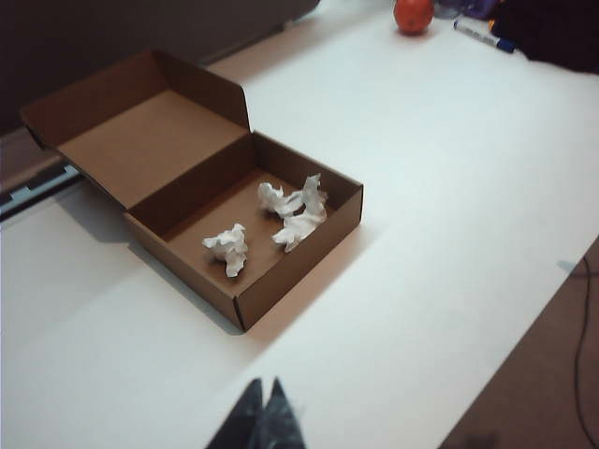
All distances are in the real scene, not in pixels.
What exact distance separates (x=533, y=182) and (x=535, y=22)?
40.6cm

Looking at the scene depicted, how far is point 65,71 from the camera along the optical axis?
637 mm

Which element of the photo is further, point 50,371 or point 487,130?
point 487,130

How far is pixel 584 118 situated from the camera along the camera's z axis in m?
0.658

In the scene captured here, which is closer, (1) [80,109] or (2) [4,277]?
(2) [4,277]

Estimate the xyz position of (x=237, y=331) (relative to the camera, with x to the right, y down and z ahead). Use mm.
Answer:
(-72, 109, 438)

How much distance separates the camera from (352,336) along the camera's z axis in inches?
16.87

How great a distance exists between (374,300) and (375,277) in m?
0.031

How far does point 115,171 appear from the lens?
0.528 meters

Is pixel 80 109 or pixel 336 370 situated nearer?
pixel 336 370

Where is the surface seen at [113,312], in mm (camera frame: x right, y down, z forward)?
(-209, 94, 460)

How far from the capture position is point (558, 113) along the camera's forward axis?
67.1 centimetres

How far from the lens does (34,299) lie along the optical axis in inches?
18.77

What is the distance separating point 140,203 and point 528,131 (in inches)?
21.96

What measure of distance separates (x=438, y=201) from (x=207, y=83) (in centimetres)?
34.9

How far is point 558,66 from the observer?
766 millimetres

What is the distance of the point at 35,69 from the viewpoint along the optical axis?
60.5 centimetres

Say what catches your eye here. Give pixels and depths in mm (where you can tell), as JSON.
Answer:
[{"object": "paper box", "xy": [281, 290], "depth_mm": 452}, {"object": "cable", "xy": [577, 354]}, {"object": "orange ball", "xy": [412, 16], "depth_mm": 840}, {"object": "marker pen", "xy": [484, 35], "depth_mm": 849}]
